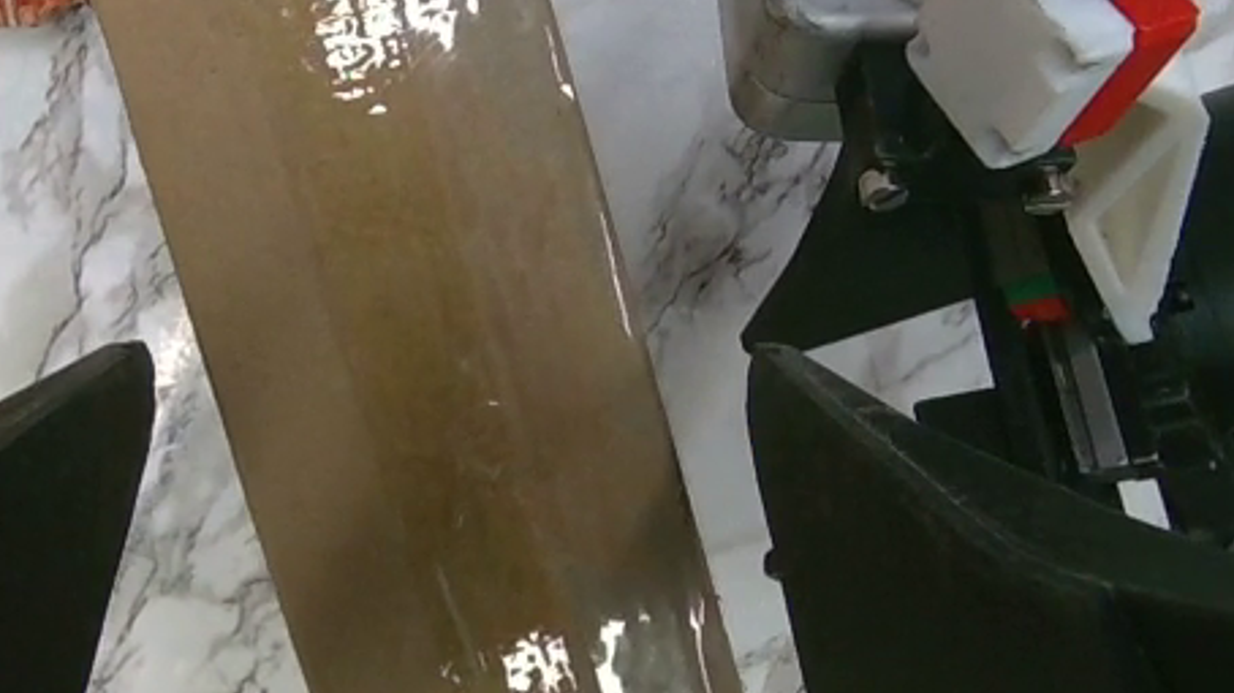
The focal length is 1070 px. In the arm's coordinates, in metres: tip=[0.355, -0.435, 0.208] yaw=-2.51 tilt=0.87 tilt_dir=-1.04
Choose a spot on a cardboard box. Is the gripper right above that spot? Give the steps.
Cardboard box: at (335, 44)
Going straight down, the gripper lands at: (445, 369)
Gap right in the image ≈ -0.016 m
Gap up in the image ≈ 0.045 m
Image right, in the arm's axes = (cos(yaw), sin(yaw)) = (cos(-2.51), sin(-2.51)) = (-0.807, -0.590)
Image up, in the arm's axes = (-sin(yaw), cos(yaw)) = (0.590, -0.807)
Move = gap right × image right + gap up × image up = -0.016 × (-0.807, -0.590) + 0.045 × (0.590, -0.807) = (0.039, -0.027) m
New position = tip + move = (0.355, -0.435) + (0.039, -0.027) = (0.394, -0.462) m
Length of the move = √(0.039² + (-0.027)²) = 0.047 m
Lined up (within 0.02 m)? 0.047 ≥ 0.02, so no
